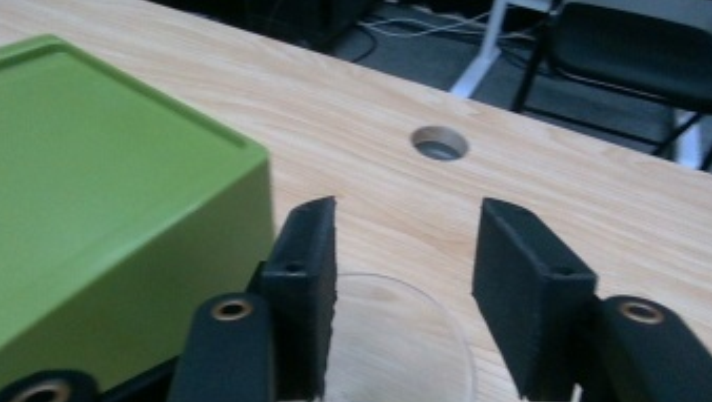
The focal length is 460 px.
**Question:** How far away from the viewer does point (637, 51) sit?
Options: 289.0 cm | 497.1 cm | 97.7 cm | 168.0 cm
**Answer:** 97.7 cm

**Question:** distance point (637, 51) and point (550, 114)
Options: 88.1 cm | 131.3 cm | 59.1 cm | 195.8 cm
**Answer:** 59.1 cm

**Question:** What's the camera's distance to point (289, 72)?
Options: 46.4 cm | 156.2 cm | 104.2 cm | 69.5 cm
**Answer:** 46.4 cm

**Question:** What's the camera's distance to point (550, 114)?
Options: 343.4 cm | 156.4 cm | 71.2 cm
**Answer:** 156.4 cm

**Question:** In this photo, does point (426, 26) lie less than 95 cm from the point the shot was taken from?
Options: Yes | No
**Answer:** No

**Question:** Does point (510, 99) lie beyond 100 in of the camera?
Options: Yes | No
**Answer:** No

